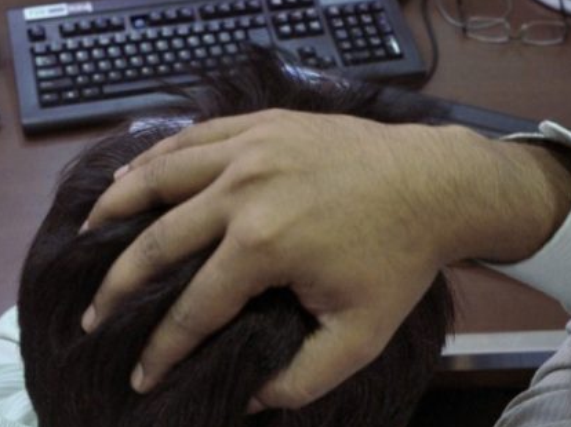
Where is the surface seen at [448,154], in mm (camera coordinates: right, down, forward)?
(109, -40, 745)

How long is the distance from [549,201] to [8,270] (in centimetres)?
61

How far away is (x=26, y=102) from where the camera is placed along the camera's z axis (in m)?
1.31

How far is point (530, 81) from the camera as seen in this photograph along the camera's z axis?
1437mm

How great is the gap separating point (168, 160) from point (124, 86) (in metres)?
0.72

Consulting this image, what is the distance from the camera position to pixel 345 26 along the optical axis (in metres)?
1.43

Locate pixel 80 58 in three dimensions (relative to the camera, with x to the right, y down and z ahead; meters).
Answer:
(-0.26, -0.19, 1.35)

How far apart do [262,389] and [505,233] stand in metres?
0.25

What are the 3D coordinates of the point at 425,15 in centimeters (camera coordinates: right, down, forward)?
(19, -27, 153)

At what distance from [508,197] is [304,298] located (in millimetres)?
217

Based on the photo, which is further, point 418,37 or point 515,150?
point 418,37

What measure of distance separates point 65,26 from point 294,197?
838 mm

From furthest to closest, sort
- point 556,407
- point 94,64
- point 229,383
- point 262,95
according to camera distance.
1. point 94,64
2. point 556,407
3. point 262,95
4. point 229,383

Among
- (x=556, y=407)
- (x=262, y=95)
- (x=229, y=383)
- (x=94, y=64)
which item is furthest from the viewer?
(x=94, y=64)

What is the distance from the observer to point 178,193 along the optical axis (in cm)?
64

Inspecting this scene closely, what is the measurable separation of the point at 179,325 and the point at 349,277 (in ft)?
0.34

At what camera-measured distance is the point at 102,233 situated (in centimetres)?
64

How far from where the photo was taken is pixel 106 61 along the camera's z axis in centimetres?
136

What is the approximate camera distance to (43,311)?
25.6 inches

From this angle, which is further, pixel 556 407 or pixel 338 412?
pixel 556 407

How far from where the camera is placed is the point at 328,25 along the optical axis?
1.43m

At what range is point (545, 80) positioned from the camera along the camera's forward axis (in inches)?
56.7

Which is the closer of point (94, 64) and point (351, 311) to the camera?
point (351, 311)
